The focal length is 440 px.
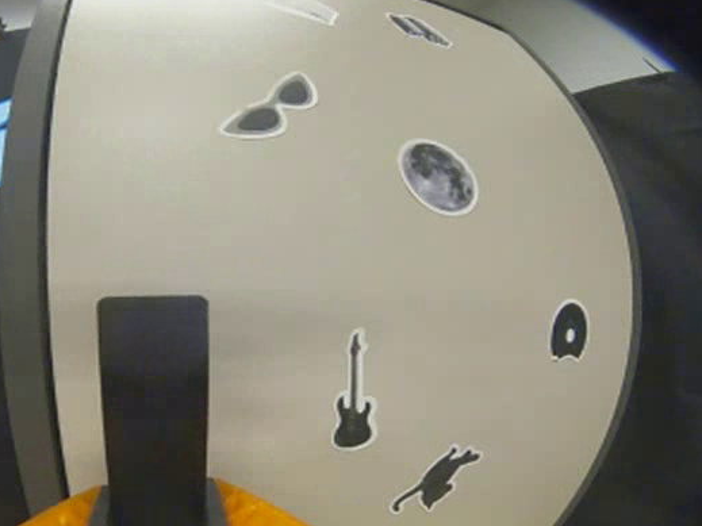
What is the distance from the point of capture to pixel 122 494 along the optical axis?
9.5 cm

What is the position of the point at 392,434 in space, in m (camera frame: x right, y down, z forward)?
(0.024, 0.085, 0.190)

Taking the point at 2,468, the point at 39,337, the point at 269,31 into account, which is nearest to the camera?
the point at 39,337

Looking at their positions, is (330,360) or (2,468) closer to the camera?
(330,360)

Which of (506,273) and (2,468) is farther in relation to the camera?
(2,468)

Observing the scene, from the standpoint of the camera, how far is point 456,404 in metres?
0.209

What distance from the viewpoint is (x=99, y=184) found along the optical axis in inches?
5.67

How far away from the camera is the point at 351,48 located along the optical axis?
0.204m

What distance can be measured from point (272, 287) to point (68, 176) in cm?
9.2

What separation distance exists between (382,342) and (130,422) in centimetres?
11.4

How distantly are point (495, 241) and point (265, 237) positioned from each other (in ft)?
0.522

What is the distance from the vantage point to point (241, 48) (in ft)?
0.588

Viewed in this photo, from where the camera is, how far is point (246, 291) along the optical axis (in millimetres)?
163

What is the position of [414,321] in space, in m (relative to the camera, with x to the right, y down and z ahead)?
(0.029, 0.028, 0.196)

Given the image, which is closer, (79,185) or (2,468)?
(79,185)

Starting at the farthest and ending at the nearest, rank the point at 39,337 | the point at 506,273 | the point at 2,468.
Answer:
the point at 2,468 > the point at 506,273 > the point at 39,337

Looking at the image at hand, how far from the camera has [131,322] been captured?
0.331 ft

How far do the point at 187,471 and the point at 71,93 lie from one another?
0.169 m

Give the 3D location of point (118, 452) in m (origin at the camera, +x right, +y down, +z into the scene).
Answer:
(-0.060, 0.059, 0.096)

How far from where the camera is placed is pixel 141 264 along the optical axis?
0.482ft

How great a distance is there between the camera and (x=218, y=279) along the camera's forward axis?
0.158m

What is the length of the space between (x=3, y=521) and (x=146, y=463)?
0.692 m

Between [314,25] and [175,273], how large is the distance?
6.39 inches
